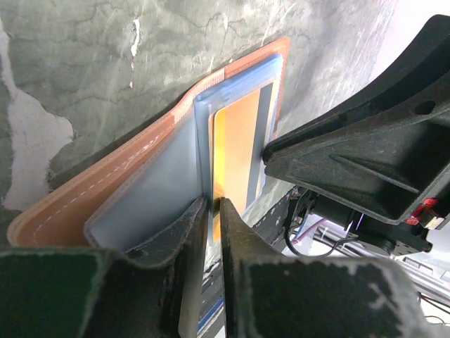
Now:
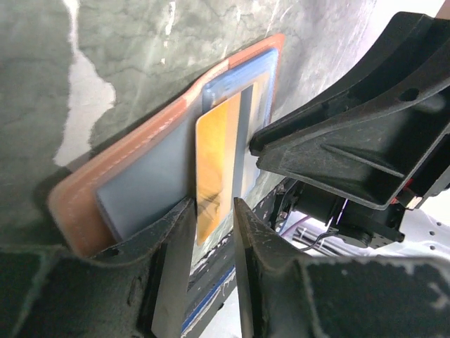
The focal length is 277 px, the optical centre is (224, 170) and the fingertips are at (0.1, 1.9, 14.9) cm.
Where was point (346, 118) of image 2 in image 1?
[356, 130]
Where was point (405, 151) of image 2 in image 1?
[422, 165]
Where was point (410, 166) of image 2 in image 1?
[426, 182]
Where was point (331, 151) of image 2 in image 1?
[340, 162]
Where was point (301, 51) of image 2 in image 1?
[310, 50]
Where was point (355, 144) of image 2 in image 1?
[367, 155]
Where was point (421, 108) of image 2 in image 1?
[438, 121]
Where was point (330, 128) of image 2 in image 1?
[339, 139]
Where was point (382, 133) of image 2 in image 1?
[397, 145]
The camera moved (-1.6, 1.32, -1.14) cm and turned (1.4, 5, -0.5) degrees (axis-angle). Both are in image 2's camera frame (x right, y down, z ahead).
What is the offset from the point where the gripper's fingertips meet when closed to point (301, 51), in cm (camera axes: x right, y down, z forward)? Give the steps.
Match in image 1: (310, 50)
Lens distortion: small
Without the rotation = (310, 50) rotated by (-1.4, -5, 0.5) degrees = (284, 61)
Disparity in x = 284 − 301 = -17 px
Pixels from centre = 284 − 224 = 60 px
Depth = (focal length × move right − pixels from centre × move ahead) ÷ disparity = (277 × (-1.6) − 60 × (-1.14)) ÷ (-17) = (-443.2 − (-68.4)) ÷ (-17) = -374.8 ÷ (-17) = 22.0 cm
Right of the camera ≈ 6.2 cm
Down from the camera ≈ -9.7 cm
From the fingertips = (right, down, depth) − fingertips = (6.2, -9.7, 22.0) − (0.1, 1.9, 14.9) = (6.1, -11.6, 7.1) cm
Between the fingers? no
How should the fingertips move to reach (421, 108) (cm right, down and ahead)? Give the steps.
Match in image 1: (438, 121)
Lens distortion: small
Without the rotation = (438, 121) rotated by (-1.4, -5, 0.5) degrees = (401, 132)
Disparity in y = 132 − 108 = 24 px
Pixels from centre = 132 − 170 = -38 px
Depth = (focal length × move down − pixels from centre × move ahead) ÷ disparity = (277 × 1.32 − (-38) × (-1.14)) ÷ 24 = (365.64 − 43.32) ÷ 24 = 322.32 ÷ 24 = 13.4 cm
Right of the camera ≈ 9.7 cm
Down from the camera ≈ -3.1 cm
From the fingertips = (right, down, depth) − fingertips = (9.7, -3.1, 13.4) − (0.1, 1.9, 14.9) = (9.6, -5.0, -1.5) cm
Between the fingers? no
